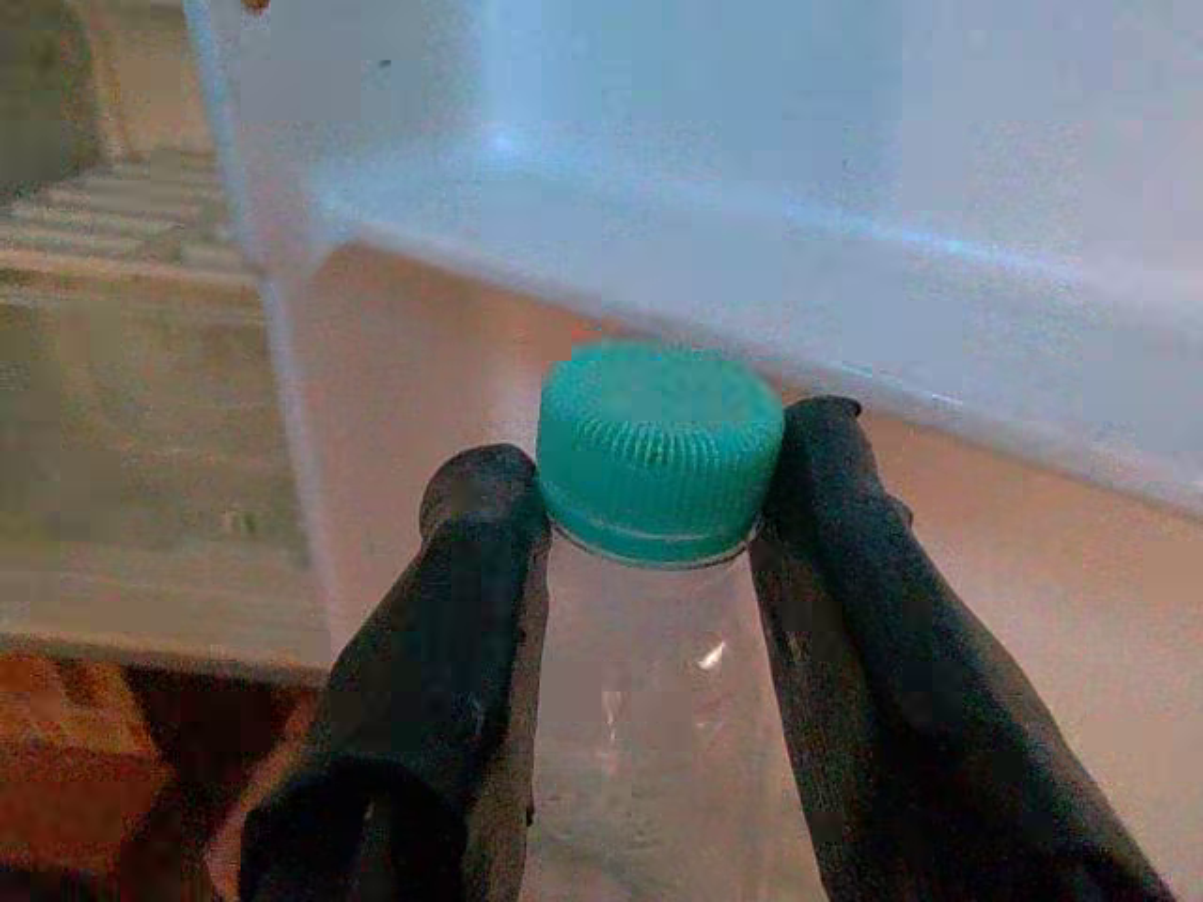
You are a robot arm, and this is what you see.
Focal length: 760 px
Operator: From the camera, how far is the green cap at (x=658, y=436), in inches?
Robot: I'd estimate 3.3 inches.
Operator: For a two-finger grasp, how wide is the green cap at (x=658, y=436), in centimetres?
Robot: Looks like 2.9 centimetres.
